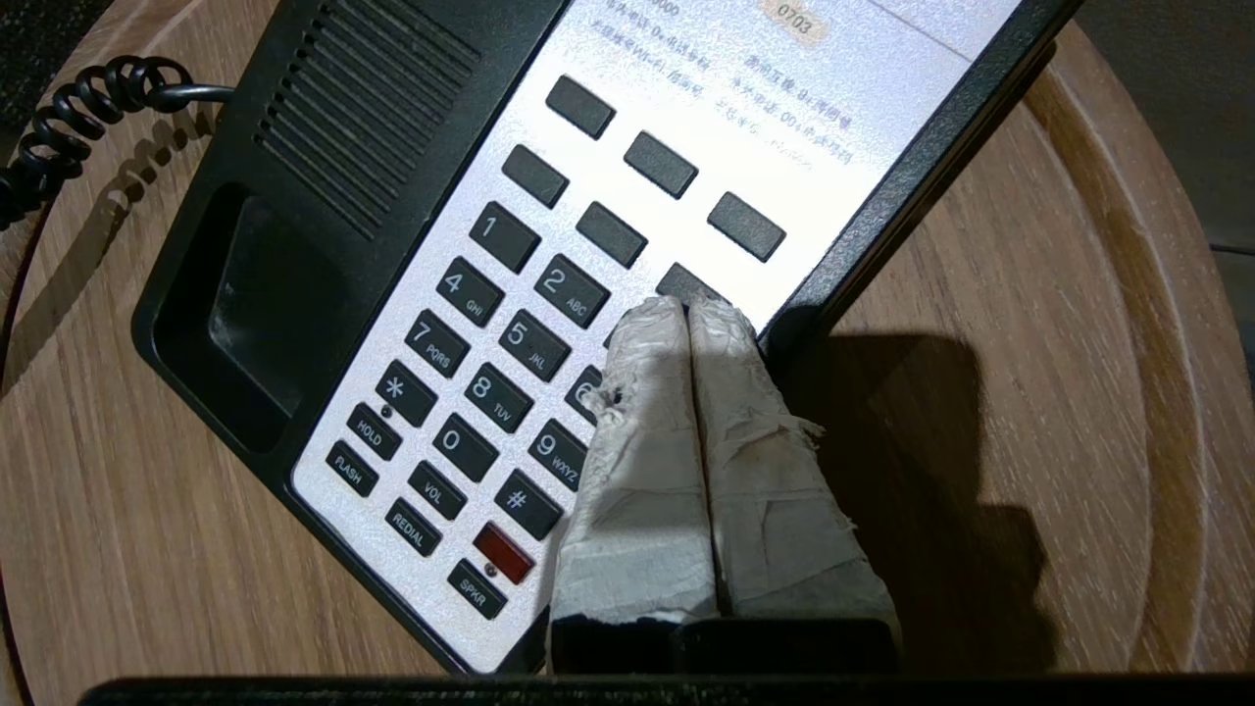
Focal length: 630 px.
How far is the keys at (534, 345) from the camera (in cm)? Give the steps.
Actual span ~ 1.5 cm
Edge pixels: (509, 325), (559, 366)
Span in the image = sqrt((559 - 509)**2 + (366 - 325)**2) = 65 px
Distance from the camera = focal length * actual span / span in the image = 630 * 1.5 / 65 = 14.5 cm
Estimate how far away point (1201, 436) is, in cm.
13.7
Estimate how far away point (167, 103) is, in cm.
19.7
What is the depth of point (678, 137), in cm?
13.5
